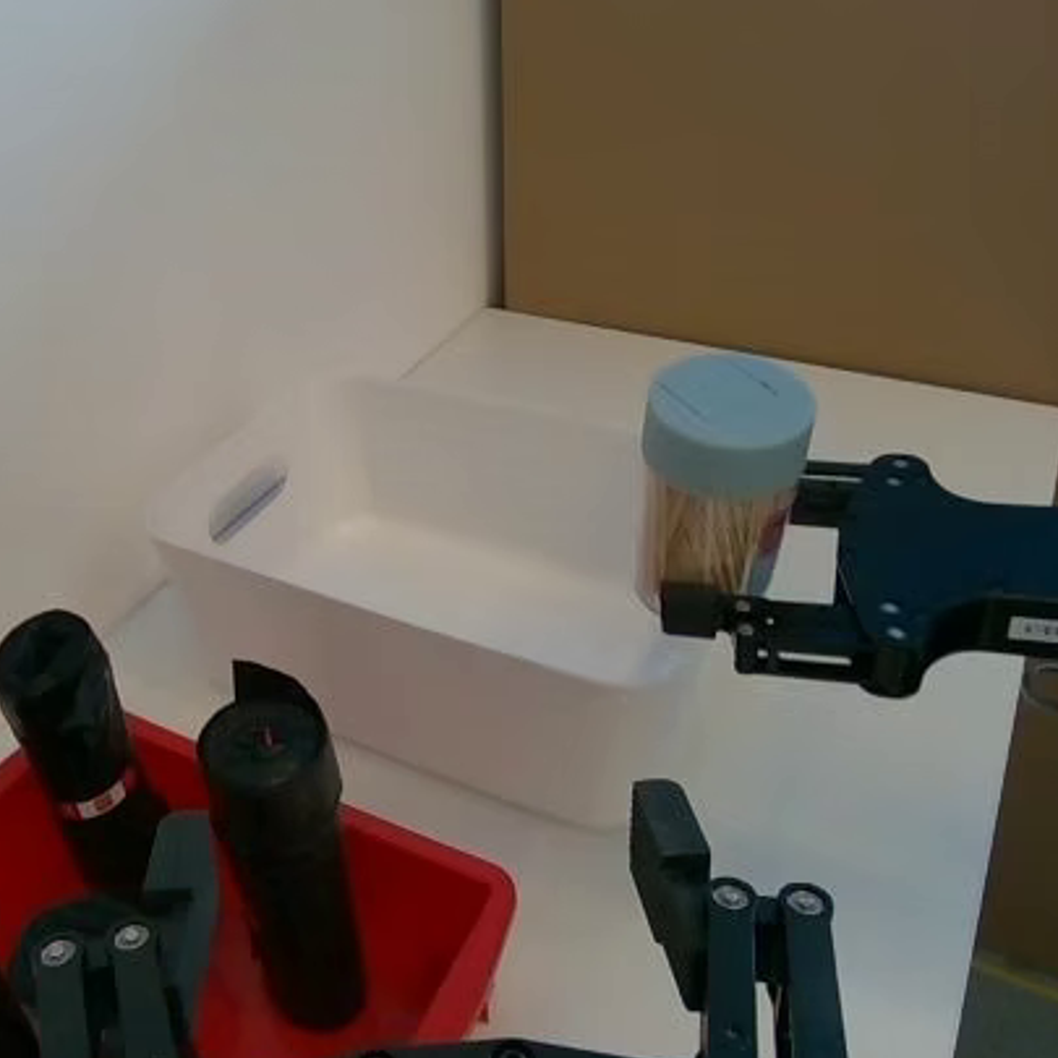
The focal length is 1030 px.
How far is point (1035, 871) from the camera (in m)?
1.035
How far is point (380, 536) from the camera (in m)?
0.705
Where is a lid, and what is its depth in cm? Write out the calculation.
Location: (727, 416)
Edges: (645, 411), (807, 438)
Size in pixels = √((807 − 645)² + (438 − 411)²) = 164 px
Physical size ≈ 4.8 cm
Depth = focal length × physical size ÷ size in pixels = 1030 × 4.8 ÷ 164 = 30.1 cm
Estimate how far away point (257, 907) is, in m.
0.379
